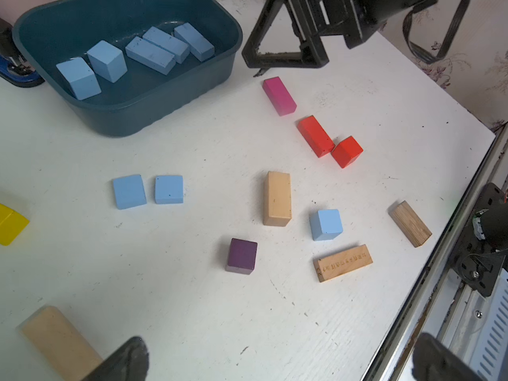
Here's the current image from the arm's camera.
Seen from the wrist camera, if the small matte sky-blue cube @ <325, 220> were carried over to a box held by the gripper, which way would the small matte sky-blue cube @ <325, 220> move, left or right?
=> left
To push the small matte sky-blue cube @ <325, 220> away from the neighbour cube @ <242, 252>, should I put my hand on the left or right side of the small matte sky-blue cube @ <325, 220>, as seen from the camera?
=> left
